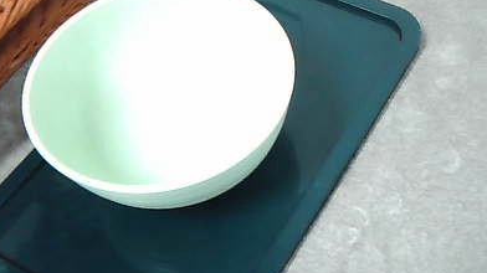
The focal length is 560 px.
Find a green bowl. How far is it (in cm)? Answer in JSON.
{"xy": [159, 92], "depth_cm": 32.6}
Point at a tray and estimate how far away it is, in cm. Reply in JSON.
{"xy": [343, 78], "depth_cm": 34.2}
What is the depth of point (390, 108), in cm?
33.3
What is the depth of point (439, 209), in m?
0.299
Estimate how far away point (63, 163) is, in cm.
25.3
